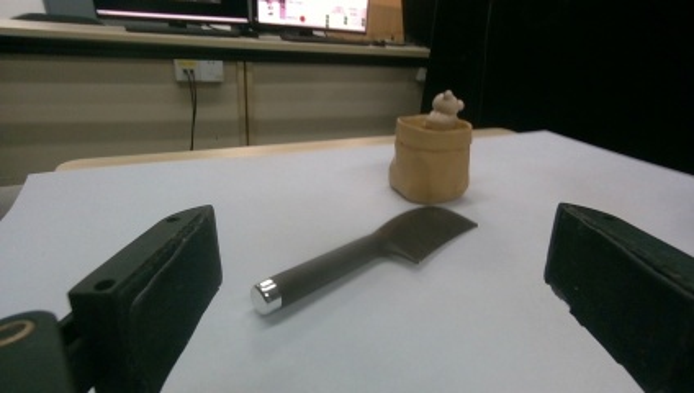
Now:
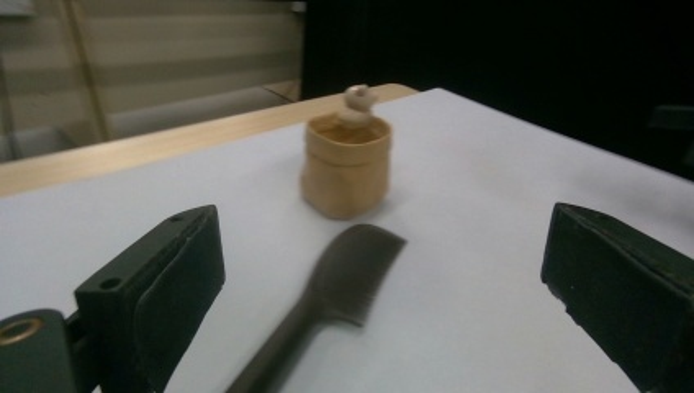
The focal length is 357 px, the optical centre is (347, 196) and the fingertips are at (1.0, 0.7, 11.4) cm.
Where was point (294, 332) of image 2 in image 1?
[358, 250]
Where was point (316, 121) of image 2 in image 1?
[407, 120]
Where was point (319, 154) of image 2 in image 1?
[405, 140]
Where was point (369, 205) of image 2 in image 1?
[447, 194]
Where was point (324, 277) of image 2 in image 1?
[393, 228]
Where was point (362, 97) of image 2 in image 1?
[447, 101]
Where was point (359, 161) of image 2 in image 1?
[438, 147]
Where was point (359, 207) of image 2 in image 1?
[436, 192]
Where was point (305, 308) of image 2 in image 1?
[372, 239]
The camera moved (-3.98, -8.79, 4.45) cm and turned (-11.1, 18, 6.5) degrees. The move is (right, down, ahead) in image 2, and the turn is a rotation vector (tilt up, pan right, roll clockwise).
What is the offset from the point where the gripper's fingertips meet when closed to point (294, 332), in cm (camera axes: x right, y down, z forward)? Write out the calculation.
Same point in image 1: (358, 250)
Lens distortion: small
Without the rotation = (358, 250) rotated by (11.1, -18, -6.5) degrees = (246, 186)
Disparity in y = 186 - 332 = -146 px
Pixels from centre = 186 - 196 = -10 px
Depth = (focal length × move down - pixels from centre × move ahead) / disparity = (357 × (-8.79) - (-10) × 4.45) / (-146) = (-3138.03 - (-44.5)) / (-146) = -3093.53 / (-146) = 21.2 cm
Right of the camera = (x - centre x) × depth / focal length = (294 - 347) × 21.2 / 357 = -3.1 cm
Down from the camera = (y - centre y) × depth / focal length = (332 - 196) × 21.2 / 357 = 8.1 cm
From the fingertips = (right, down, depth) - fingertips = (-3.1, 8.1, 21.2) - (1.0, 0.7, 11.4) = (-4.1, 7.4, 9.8) cm
Between the fingers? no
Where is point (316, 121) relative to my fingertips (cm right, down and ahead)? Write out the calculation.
Same point in image 1: (407, 120)
Lens distortion: small
Without the rotation = (407, 120) rotated by (11.1, -18, -6.5) degrees = (280, 43)
Disparity in y = 43 - 121 = -78 px
Pixels from centre = 43 - 196 = -153 px
Depth = (focal length × move down - pixels from centre × move ahead) / disparity = (357 × (-8.79) - (-153) × 4.45) / (-78) = (-3138.03 - (-680.85)) / (-78) = -2457.18 / (-78) = 31.5 cm
Right of the camera = (x - centre x) × depth / focal length = (316 - 347) × 31.5 / 357 = -2.7 cm
Down from the camera = (y - centre y) × depth / focal length = (121 - 196) × 31.5 / 357 = -6.6 cm
From the fingertips = (right, down, depth) - fingertips = (-2.7, -6.6, 31.5) - (1.0, 0.7, 11.4) = (-3.7, -7.3, 20.1) cm
Between the fingers? no
